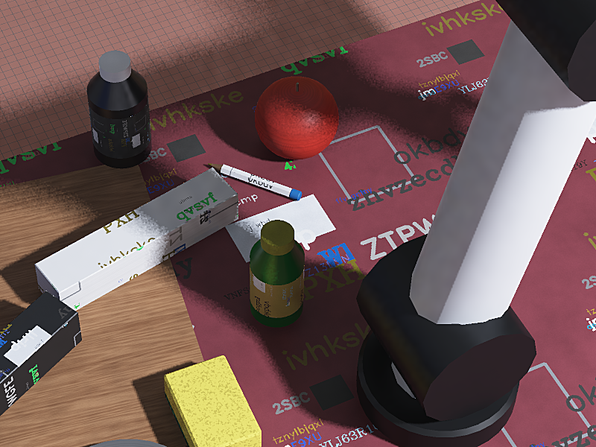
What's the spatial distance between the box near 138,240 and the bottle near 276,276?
0.15 m

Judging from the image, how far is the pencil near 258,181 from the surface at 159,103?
0.96 m

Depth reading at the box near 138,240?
1.50 m

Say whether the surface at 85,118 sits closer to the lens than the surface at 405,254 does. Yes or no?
No

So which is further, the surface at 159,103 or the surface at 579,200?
The surface at 159,103

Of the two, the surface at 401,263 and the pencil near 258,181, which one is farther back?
The pencil near 258,181

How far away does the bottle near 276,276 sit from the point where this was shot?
1.43 m

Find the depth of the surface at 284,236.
1.41 m

